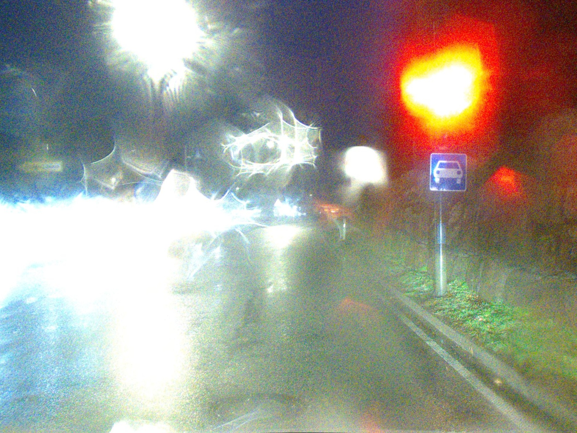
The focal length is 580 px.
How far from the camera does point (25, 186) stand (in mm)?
18744

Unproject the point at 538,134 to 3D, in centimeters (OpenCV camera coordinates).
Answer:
(326, -102, 751)

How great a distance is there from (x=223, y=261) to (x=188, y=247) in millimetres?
7383

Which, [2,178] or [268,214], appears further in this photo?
[268,214]

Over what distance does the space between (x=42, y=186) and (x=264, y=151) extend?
5225cm

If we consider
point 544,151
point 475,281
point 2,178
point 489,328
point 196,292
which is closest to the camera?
point 489,328

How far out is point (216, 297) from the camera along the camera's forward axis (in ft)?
33.8

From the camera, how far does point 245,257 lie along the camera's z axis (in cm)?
1916

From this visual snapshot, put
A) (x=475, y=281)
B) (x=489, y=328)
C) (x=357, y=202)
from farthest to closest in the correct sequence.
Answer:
(x=357, y=202)
(x=475, y=281)
(x=489, y=328)

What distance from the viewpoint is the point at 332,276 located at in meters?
14.0

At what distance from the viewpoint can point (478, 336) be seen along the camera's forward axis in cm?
679

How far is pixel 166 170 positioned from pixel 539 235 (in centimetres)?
7252

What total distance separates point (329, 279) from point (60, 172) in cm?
1032

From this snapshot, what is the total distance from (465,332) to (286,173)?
6380cm

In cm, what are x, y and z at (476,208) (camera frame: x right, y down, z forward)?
(314, -13, 965)

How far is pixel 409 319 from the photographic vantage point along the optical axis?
848cm

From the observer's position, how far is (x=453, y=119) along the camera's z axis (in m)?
24.8

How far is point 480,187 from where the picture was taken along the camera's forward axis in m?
9.62

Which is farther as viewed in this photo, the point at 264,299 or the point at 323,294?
the point at 323,294

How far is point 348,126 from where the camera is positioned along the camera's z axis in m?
24.3

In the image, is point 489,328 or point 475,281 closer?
point 489,328

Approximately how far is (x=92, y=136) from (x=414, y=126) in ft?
42.0

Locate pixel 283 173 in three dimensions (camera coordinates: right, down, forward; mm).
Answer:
(-627, -4987, 70525)
